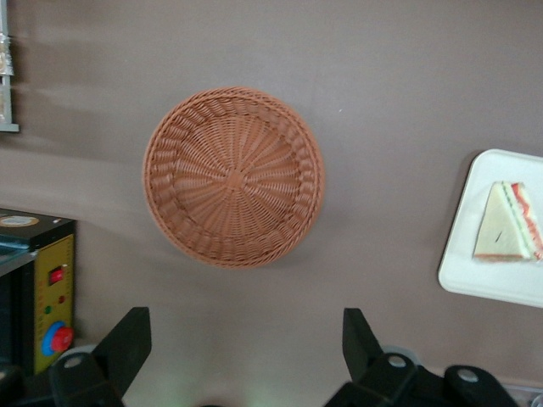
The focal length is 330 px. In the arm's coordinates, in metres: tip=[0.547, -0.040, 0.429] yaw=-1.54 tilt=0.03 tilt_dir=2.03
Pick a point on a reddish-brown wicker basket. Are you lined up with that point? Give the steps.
Reddish-brown wicker basket: pixel (233, 177)
Spot straight below the gripper: (272, 195)
Error right in the picture ≈ -0.066 m
Error up in the picture ≈ 0.031 m
Picture right, in the arm's axes = (cos(yaw), sin(yaw)) = (cos(-1.54), sin(-1.54)) = (0.031, -1.000)
Picture up, in the arm's axes = (-sin(yaw), cos(yaw)) = (1.000, 0.031)
Move = error right · picture right + error up · picture up = -0.066 · (0.031, -1.000) + 0.031 · (1.000, 0.031) = (0.029, 0.067) m
Target = tip + move = (0.547, -0.040) + (0.029, 0.067) = (0.576, 0.027) m
Distance to move = √(0.029² + 0.067²) = 0.073 m
Lined up (within 0.02 m)? 0.073 ≥ 0.02, so no
